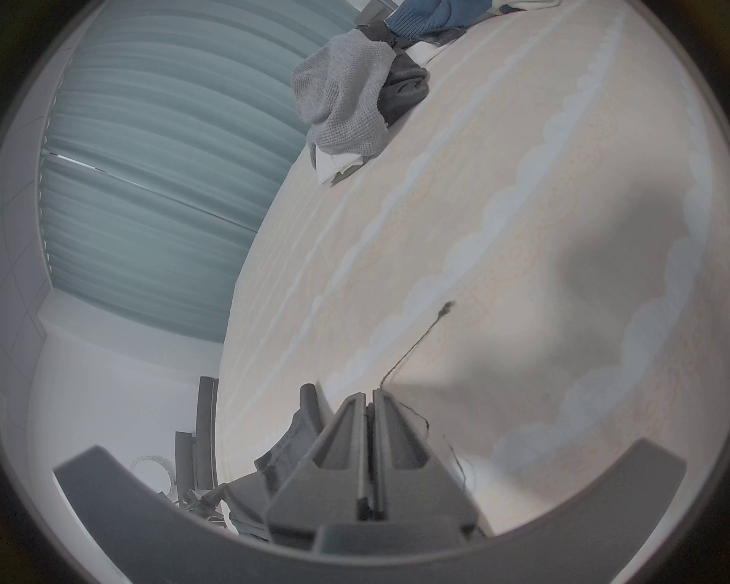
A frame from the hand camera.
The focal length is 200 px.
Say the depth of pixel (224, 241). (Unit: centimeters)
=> Maybe 128.3 cm.
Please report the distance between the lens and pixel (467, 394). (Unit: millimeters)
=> It's 69 mm away.
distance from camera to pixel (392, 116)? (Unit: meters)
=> I'd say 0.174 m.
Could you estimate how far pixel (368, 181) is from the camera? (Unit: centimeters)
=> Roughly 17.9 cm.
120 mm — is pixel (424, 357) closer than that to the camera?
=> Yep.
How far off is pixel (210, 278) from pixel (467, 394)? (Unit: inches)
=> Somewhere around 77.3 in.
